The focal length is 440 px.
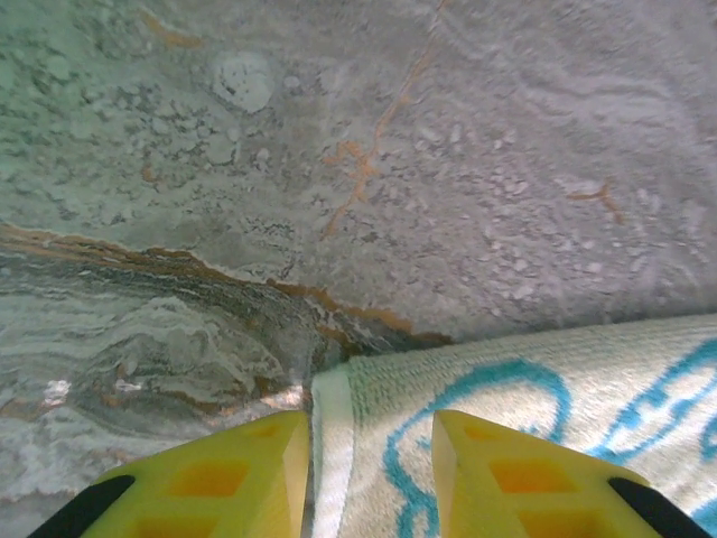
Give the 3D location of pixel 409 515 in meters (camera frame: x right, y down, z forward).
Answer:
(0.012, 0.066, 0.118)

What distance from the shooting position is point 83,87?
0.238 ft

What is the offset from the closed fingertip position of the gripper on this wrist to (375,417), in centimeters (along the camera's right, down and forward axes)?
(0.1, -0.1, 0.9)

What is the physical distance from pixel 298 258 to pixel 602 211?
80mm

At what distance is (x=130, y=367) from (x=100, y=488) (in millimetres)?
32

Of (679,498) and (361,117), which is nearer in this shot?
(361,117)

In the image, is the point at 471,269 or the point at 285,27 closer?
the point at 285,27

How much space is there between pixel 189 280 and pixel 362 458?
0.191ft

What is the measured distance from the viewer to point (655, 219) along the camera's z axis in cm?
12.1

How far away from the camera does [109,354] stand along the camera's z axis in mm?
88

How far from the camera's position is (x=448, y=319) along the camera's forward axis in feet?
0.361

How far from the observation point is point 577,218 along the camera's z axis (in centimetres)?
11.2

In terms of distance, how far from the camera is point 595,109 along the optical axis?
104mm

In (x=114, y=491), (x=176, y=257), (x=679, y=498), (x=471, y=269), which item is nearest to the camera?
(x=114, y=491)

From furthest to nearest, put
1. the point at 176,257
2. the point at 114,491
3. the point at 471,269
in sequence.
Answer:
the point at 471,269, the point at 176,257, the point at 114,491

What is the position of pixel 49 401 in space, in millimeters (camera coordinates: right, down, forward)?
(-63, 26, 87)

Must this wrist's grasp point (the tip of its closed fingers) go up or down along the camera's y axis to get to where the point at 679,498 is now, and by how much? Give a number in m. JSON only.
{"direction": "down", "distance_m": 0.046}

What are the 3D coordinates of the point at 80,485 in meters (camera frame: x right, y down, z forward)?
(-0.062, 0.047, 0.095)

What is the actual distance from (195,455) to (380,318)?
4.9cm

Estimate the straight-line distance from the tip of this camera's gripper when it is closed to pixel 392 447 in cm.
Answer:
1.8

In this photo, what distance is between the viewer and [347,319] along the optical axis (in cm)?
10.1

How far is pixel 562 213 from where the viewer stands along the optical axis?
0.111m

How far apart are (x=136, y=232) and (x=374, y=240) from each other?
0.048 m

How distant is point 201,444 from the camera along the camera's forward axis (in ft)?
0.244

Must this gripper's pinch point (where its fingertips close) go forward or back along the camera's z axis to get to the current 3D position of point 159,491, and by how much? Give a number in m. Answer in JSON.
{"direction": "back", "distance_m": 0.032}

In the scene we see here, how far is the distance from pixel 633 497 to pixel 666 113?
9.6cm

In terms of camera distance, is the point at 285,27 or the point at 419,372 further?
the point at 419,372
